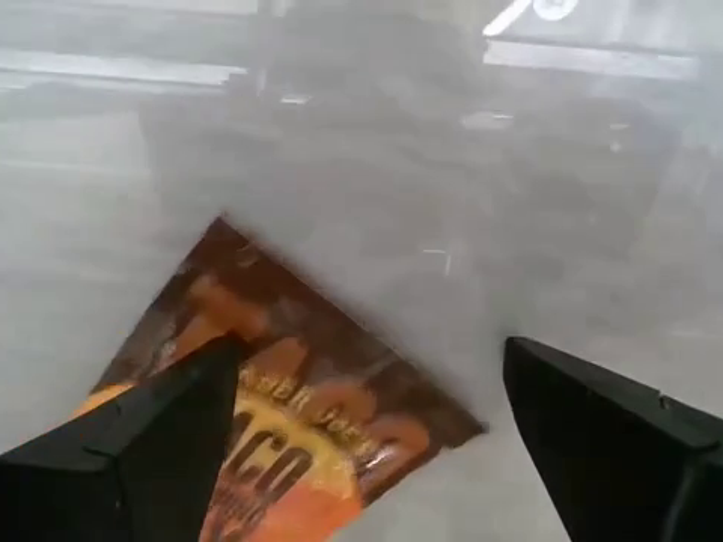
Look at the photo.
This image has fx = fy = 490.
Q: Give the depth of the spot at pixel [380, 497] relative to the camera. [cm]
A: 14.3
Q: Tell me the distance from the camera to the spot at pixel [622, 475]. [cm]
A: 7.3
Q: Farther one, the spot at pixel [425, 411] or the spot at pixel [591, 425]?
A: spot at pixel [425, 411]
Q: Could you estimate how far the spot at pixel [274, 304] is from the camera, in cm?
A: 11.2
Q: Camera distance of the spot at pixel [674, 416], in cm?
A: 7.2
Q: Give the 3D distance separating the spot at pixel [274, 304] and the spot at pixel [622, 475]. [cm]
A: 7.3
